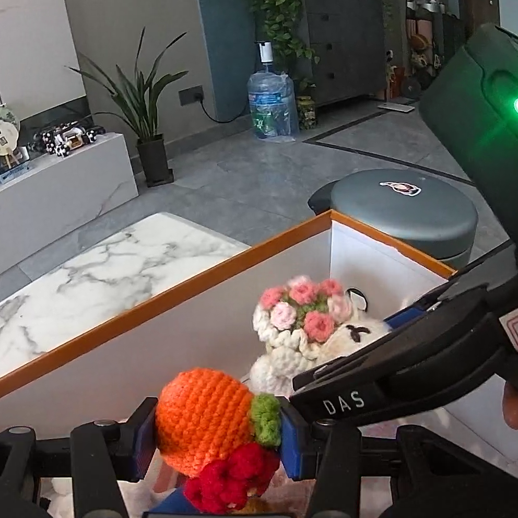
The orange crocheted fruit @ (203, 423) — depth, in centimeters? Estimated at 12.4 cm.
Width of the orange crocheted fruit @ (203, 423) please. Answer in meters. About 0.032 m across.
